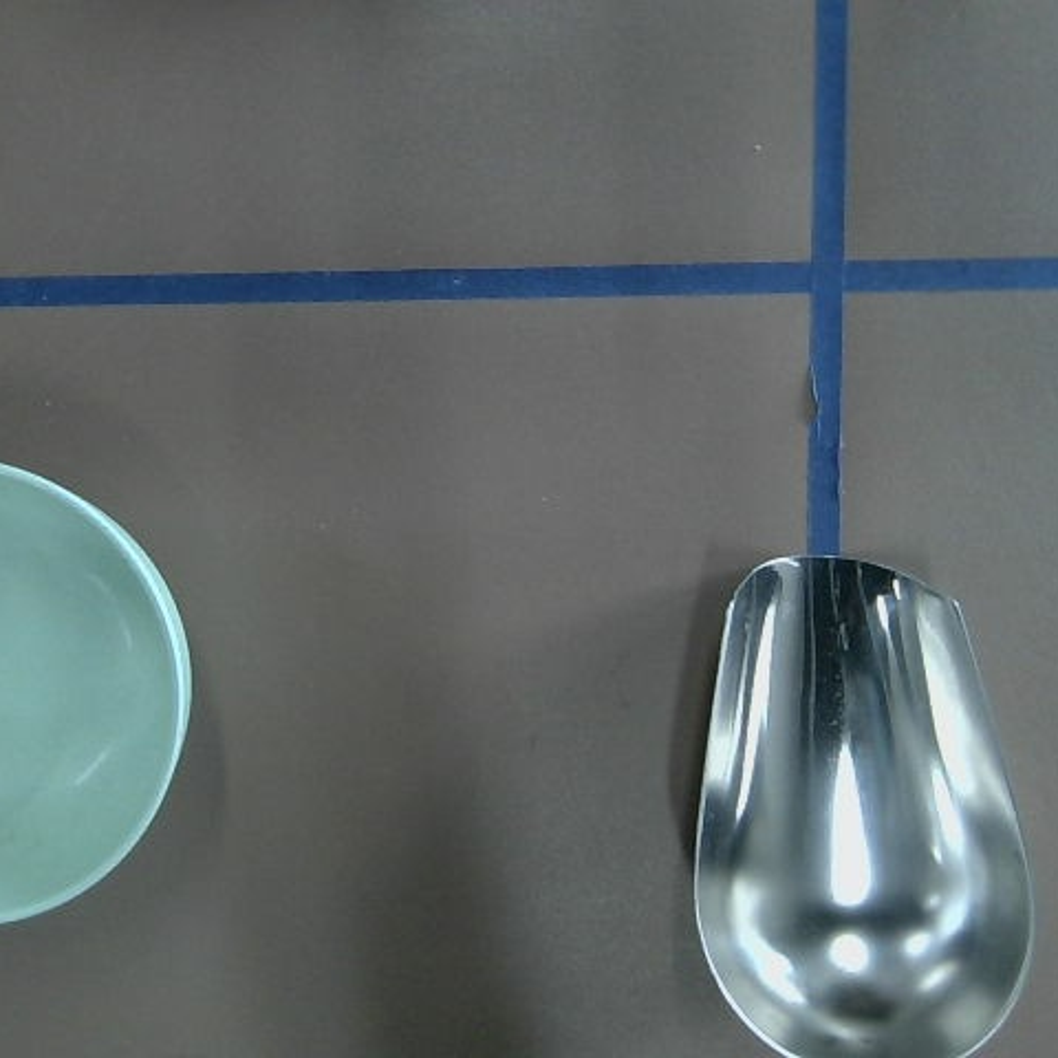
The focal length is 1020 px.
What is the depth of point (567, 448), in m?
0.333
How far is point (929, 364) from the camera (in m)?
0.324
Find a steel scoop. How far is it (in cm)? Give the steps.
Location: (860, 827)
Edges: (699, 807), (1015, 807)
Apparent size = 1015 − 699 = 316 px
Physical size ≈ 9.5 cm
Distance = focal length × physical size ÷ apparent size = 1020 × 9.5 ÷ 316 = 30.7 cm
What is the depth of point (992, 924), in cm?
30.5
